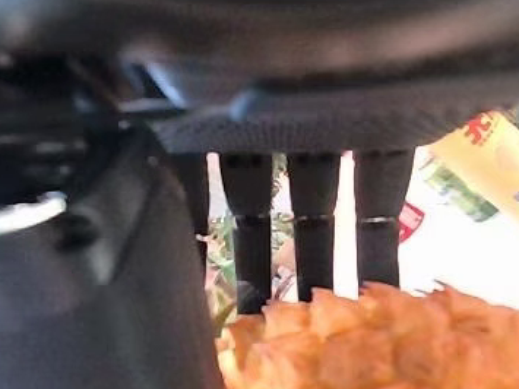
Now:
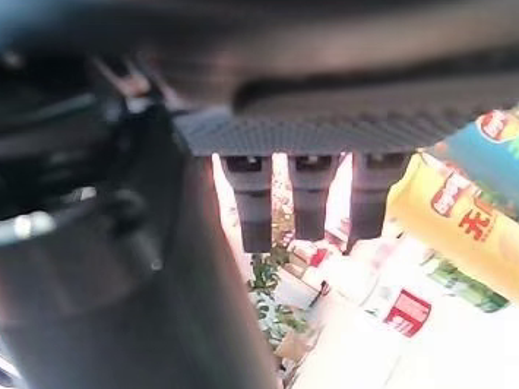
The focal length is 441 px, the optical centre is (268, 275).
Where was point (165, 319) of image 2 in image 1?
on the gripper
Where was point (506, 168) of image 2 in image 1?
hidden
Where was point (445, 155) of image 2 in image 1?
hidden
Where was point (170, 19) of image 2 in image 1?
on the gripper
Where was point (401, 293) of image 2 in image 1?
hidden
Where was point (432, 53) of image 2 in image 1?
on the gripper
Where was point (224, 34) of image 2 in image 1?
on the gripper
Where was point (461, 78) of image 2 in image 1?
on the gripper
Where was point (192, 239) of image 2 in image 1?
on the gripper
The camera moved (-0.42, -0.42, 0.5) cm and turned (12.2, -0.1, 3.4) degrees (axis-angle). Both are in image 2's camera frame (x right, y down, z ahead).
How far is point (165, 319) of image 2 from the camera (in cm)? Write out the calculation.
Same point in image 1: it moves with the camera, so can't triangulate
Estimated depth ≈ 6.8 cm
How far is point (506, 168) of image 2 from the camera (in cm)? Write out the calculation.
Same point in image 1: hidden, so can't triangulate
Estimated depth ≈ 40.2 cm
